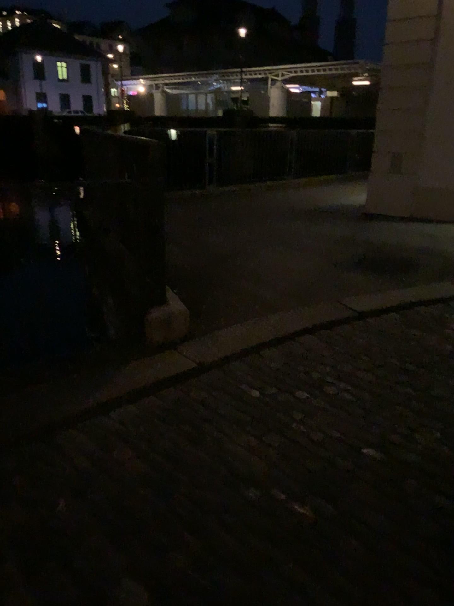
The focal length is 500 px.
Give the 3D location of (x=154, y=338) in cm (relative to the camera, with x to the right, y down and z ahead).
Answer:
(-46, 27, 316)

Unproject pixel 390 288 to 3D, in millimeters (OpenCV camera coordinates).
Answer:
(1371, -63, 4176)

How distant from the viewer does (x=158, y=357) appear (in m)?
2.99

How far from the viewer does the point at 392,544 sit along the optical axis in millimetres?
1646

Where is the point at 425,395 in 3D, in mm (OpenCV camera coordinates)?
(1031, 511, 2582)

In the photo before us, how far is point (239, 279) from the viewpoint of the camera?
432cm

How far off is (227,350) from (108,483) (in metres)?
1.31

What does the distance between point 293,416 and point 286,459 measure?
35cm

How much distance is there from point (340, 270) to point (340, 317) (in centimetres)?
111

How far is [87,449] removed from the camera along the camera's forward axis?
7.19ft

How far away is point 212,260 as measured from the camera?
4.84 meters

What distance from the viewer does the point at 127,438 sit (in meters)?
2.28

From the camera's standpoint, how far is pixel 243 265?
4707mm

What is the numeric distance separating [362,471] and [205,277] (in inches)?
102

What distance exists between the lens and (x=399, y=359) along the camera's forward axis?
2986mm

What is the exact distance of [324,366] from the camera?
2928mm

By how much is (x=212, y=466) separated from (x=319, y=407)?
0.71m
